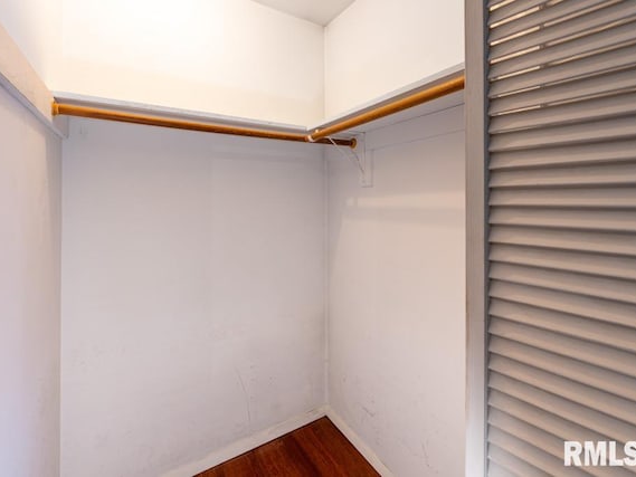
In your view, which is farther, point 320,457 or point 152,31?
point 320,457

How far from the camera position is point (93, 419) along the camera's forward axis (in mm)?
1516

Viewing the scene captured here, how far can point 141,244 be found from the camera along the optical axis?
1609mm

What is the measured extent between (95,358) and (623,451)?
1.87 m

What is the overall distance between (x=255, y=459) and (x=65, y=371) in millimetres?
1133

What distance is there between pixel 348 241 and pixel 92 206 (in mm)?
1370

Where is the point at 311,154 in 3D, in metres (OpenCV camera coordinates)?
(-0.05, -0.55, 2.09)

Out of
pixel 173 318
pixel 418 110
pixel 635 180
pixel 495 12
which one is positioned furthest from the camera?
pixel 173 318

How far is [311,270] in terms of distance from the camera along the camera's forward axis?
216 centimetres

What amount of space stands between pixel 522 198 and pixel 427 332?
1.04 m

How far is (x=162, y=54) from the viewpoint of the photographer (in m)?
1.61

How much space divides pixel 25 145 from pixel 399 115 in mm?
1378

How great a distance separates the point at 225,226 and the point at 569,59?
1633 mm

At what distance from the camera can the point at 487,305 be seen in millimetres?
656

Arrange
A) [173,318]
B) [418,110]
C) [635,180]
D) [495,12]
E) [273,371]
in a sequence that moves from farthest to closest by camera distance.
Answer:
[273,371] > [173,318] > [418,110] > [495,12] > [635,180]

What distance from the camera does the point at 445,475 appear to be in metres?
1.43

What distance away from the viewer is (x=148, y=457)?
5.42 feet

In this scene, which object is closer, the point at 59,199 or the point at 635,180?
the point at 635,180

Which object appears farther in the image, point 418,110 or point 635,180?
point 418,110

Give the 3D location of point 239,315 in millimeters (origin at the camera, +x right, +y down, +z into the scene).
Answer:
(-472, 464, 1905)

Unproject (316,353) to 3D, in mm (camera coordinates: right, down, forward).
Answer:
(-10, 800, 2209)

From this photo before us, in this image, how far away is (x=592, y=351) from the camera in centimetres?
53

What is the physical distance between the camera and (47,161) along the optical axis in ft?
3.94
